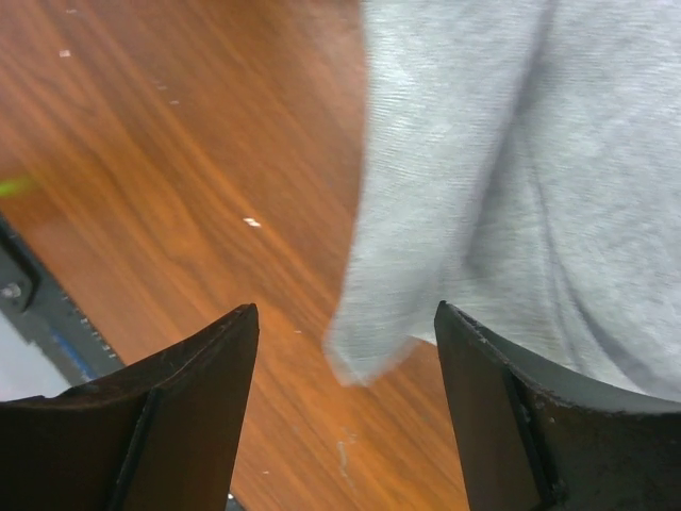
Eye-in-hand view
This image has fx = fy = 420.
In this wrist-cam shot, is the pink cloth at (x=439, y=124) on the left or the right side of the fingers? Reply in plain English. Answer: There isn't a pink cloth in this view.
Give a pixel on the napkin, and its distance along the optical axis in inches. Answer: (x=510, y=160), 5.9 inches
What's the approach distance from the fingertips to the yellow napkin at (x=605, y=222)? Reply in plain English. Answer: There isn't a yellow napkin in this view.
